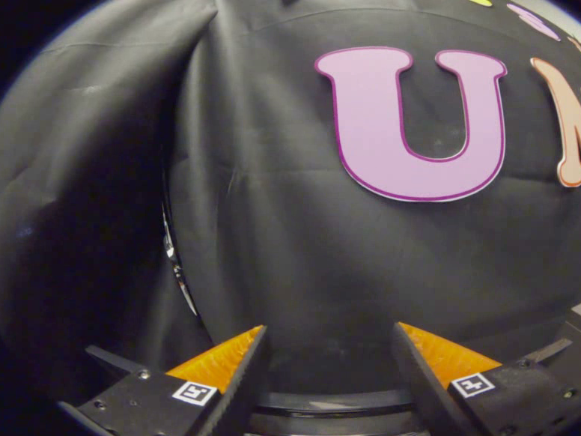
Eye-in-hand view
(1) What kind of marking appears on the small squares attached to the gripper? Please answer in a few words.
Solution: Black-and-white square tag patterns
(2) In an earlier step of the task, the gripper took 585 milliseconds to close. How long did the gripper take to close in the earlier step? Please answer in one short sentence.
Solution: The gripper took 585 milliseconds to close.
(3) how about the black cloth wall at pixel [297, 237], is it farther than 0.8m from the camera
True or false?
Solution: false
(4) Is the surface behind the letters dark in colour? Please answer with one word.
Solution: Yes
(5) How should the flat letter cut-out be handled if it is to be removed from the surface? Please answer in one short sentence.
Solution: It should be held gently by its edge and eased away slowly so that it does not bend or tear.
